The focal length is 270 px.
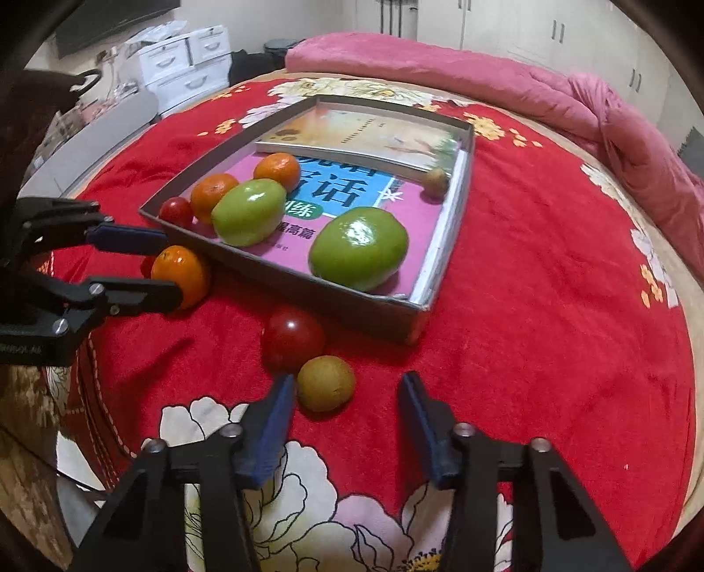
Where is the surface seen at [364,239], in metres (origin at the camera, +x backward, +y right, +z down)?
(-0.126, 0.007, -0.033)

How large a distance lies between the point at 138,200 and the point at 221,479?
1.037ft

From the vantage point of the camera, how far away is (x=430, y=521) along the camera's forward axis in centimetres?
8.4

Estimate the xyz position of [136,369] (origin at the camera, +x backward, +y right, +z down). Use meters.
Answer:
(-0.130, -0.136, 0.039)

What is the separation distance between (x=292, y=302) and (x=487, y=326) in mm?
111

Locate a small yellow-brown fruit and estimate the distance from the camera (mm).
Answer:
(326,383), 114 mm

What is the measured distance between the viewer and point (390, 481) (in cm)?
9.9

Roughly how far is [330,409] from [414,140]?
27.9cm

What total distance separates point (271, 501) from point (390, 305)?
0.10 meters

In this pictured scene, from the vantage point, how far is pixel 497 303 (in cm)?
14.6

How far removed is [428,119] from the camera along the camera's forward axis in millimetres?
274

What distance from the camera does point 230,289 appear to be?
0.16m

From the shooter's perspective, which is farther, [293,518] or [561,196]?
[561,196]

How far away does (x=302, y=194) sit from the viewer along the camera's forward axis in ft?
0.66

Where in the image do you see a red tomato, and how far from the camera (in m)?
(293, 337), 0.122 m

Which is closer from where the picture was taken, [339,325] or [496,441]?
[496,441]

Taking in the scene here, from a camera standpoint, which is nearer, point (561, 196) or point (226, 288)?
point (226, 288)

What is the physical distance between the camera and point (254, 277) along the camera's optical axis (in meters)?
0.15

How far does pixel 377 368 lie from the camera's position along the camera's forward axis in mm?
131
